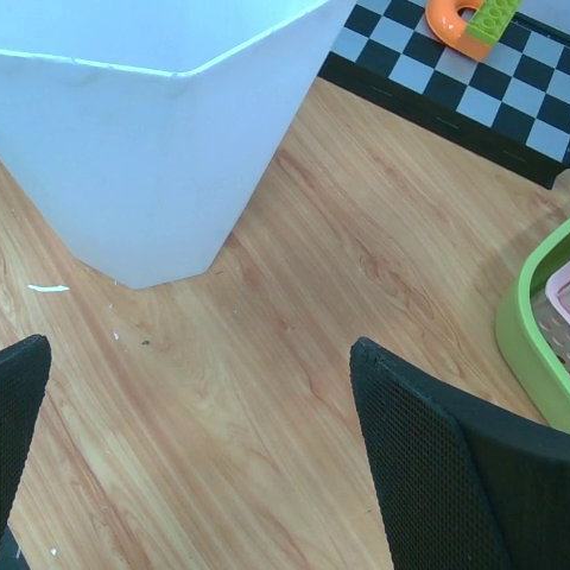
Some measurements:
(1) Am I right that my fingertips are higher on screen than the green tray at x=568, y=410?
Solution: Yes
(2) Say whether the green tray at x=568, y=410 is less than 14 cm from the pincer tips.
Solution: No
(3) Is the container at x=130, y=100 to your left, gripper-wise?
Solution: Yes
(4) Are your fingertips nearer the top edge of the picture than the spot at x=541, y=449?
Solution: Yes
